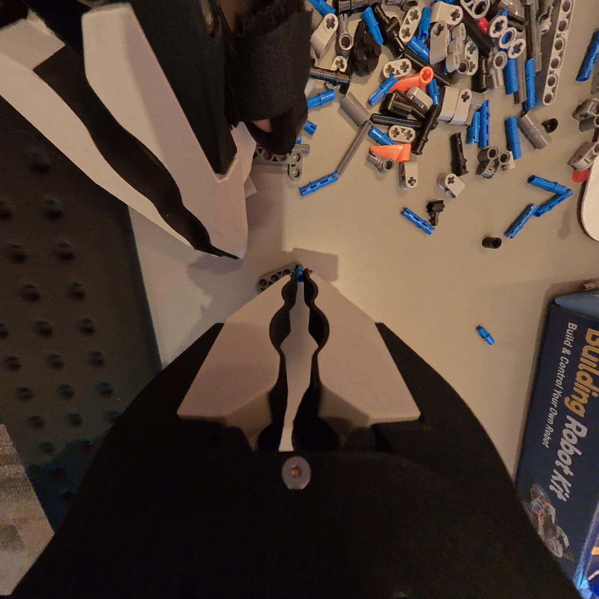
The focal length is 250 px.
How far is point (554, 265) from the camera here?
0.589ft

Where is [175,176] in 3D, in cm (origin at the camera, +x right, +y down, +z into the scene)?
(-4.4, -4.4, 9.0)

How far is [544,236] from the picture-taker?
0.173 m

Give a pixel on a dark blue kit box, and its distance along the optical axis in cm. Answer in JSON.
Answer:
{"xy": [564, 421], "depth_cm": 18.4}

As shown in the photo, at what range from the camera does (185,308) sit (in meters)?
0.169

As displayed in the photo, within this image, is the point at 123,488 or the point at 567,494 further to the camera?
the point at 567,494

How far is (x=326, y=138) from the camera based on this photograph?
0.147 meters

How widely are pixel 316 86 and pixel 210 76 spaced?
0.105 meters

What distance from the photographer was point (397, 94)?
138 mm

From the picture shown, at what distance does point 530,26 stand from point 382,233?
0.128 metres

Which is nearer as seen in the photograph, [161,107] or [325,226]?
[161,107]

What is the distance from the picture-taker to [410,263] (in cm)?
17.2

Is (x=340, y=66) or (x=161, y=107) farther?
(x=340, y=66)

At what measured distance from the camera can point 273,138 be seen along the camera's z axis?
9.7 centimetres

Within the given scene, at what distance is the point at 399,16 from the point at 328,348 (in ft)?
0.583

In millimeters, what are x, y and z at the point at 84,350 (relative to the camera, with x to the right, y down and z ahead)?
(-130, 31, 152)

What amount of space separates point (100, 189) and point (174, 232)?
0.179ft

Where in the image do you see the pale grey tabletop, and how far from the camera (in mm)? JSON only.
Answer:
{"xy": [372, 291], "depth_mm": 176}

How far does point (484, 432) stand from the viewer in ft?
0.199

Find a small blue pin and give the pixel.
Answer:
(298,274)
